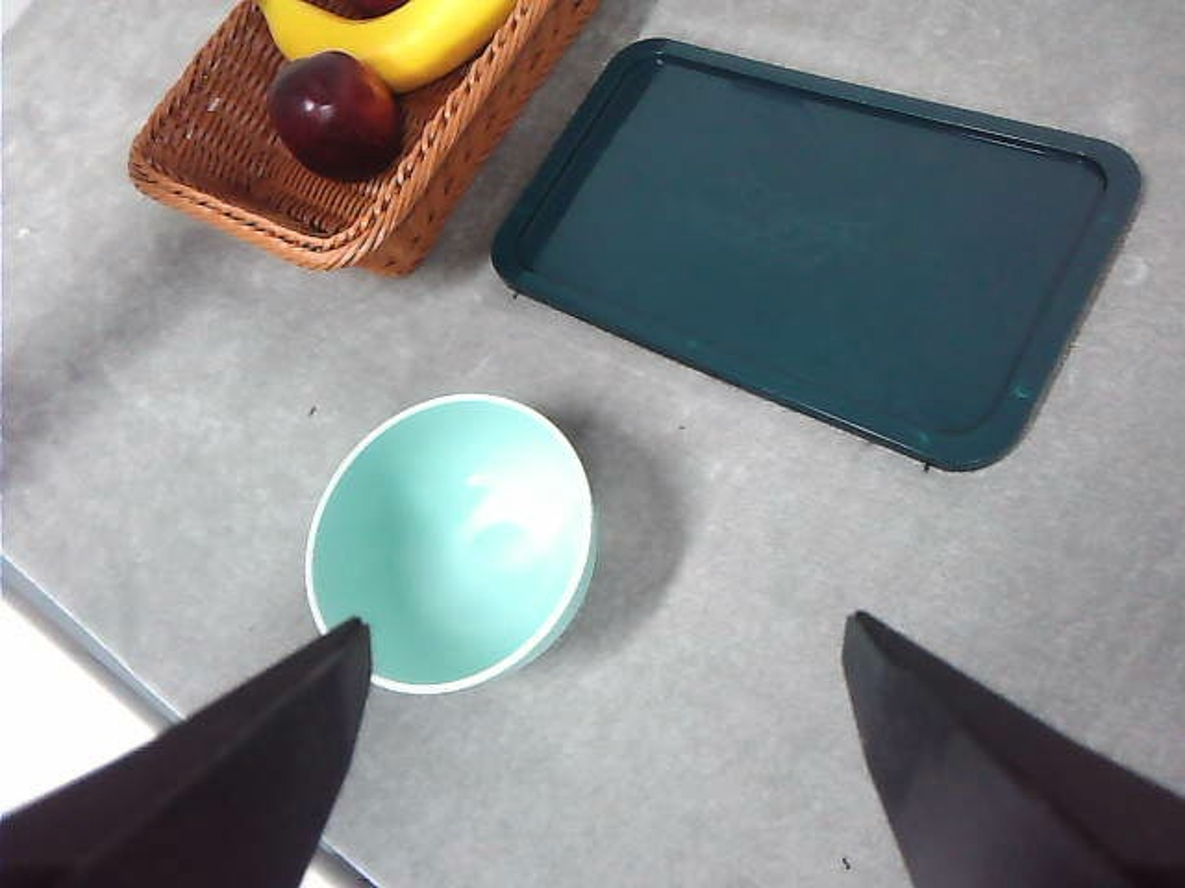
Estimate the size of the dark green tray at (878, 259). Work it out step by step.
Real size ≈ 26.8 cm
Opposite edges: (573, 120), (1074, 326)
Apparent size = √((1074 - 573)² + (326 - 120)²) = 542 px
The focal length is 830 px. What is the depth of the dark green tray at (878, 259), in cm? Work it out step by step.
Depth = focal length × real size / apparent size = 830 × 26.8 / 542 = 41.0 cm
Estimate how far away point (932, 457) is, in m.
0.331
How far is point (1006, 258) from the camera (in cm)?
35.7
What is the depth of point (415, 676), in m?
0.331
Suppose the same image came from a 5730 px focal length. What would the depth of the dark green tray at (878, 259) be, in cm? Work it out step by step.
Depth = focal length × real size / apparent size = 5730 × 26.8 / 542 = 283.3 cm
